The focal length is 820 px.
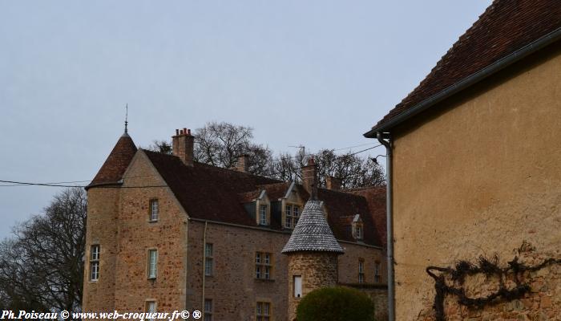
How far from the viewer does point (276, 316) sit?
33.9 m

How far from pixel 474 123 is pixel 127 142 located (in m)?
24.9

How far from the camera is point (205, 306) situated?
31.3 meters

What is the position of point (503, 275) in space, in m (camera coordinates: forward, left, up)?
(11.66, -3.17, -1.63)

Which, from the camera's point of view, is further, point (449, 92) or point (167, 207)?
point (167, 207)

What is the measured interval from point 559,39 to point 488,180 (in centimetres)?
241

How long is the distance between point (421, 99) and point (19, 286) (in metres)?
33.6

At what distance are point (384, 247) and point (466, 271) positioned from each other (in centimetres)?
2701

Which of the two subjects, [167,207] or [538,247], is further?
[167,207]

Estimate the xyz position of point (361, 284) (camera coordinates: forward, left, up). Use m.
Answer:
(27.64, -2.71, -4.16)

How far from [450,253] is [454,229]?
41cm

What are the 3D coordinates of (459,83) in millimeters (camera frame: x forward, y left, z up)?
(12328, -2686, 1148)

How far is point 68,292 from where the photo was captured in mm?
42719

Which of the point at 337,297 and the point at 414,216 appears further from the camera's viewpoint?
the point at 337,297

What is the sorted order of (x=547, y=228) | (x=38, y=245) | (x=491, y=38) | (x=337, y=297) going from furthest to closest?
(x=38, y=245), (x=337, y=297), (x=491, y=38), (x=547, y=228)

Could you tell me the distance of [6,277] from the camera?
43.3 meters

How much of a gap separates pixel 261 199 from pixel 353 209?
23.0ft

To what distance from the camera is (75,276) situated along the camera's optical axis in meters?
41.9

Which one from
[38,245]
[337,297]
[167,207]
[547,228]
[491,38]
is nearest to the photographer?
[547,228]

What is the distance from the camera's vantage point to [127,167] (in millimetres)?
34094

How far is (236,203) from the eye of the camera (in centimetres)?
3466

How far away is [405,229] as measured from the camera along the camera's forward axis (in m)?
14.4

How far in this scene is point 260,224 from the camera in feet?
113
